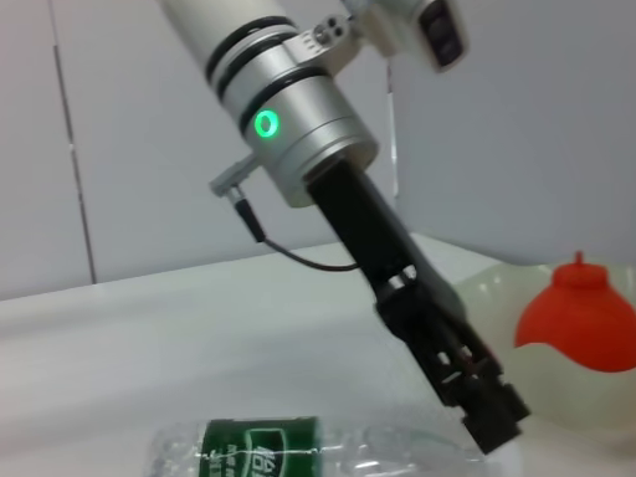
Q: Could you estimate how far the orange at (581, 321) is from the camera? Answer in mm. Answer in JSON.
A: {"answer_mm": 516}
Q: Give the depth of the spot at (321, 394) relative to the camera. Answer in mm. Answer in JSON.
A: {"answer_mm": 552}
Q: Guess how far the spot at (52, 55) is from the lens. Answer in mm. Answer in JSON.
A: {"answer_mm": 819}
